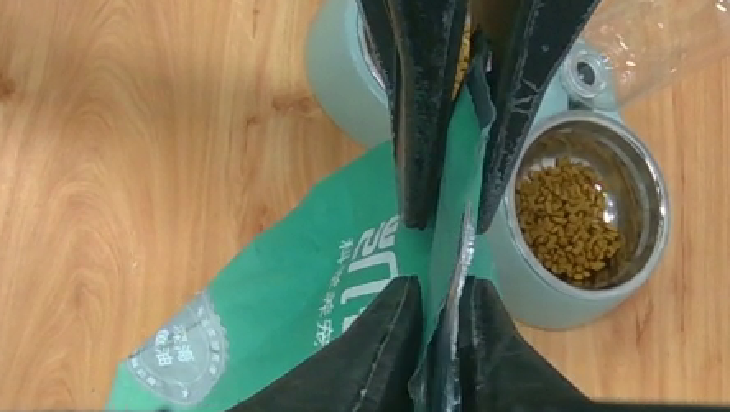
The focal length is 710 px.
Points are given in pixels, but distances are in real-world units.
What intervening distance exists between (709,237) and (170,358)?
0.49 m

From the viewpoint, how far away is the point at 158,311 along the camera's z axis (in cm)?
44.1

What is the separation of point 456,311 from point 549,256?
1.304ft

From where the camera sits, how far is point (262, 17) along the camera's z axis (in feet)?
1.61

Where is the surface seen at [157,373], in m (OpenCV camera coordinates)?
(-0.063, 0.052, 0.226)

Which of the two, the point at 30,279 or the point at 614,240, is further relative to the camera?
the point at 614,240

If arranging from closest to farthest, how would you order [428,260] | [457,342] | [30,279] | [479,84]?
1. [457,342]
2. [479,84]
3. [428,260]
4. [30,279]

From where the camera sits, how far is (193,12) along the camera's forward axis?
1.575 feet

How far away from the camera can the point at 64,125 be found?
446 millimetres

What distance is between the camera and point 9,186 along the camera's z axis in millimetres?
432

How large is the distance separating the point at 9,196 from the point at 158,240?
0.274ft

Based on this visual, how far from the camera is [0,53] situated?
44.5 cm

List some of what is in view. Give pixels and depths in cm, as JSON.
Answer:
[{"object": "bag", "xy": [295, 302], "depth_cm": 20.2}, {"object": "pet food", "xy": [571, 222], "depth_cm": 50.2}]

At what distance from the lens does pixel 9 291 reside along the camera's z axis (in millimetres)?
422

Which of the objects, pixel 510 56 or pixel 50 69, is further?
pixel 50 69

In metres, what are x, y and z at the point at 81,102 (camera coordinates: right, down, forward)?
(-0.168, -0.062, 0.451)

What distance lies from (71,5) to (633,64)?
35.0 centimetres

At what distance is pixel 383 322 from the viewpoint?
0.12 meters
